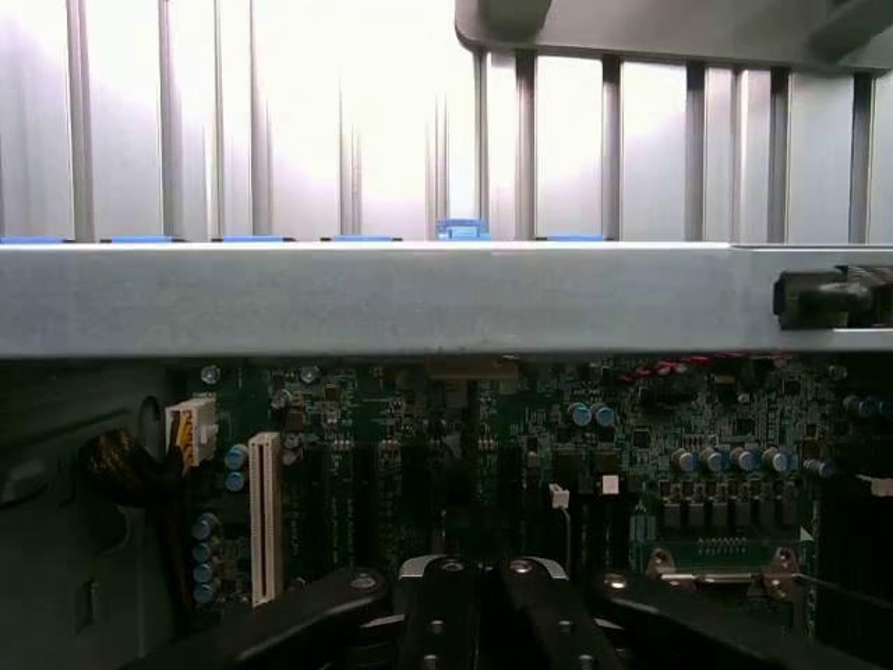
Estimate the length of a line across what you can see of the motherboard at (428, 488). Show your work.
Actual span ≈ 27.4 cm
Edges: (190, 486), (818, 493)
Apparent span = √((818 - 190)² + (493 - 486)²) = 628 px
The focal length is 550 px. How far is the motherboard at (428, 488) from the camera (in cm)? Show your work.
Depth = focal length · actual span / apparent span = 550 · 27.4 / 628 = 24.0 cm
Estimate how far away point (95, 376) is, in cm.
17.8
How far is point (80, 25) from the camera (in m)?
0.239
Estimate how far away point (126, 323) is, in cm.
8.1
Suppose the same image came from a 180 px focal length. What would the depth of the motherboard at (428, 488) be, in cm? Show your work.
Depth = focal length · actual span / apparent span = 180 · 27.4 / 628 = 7.9 cm
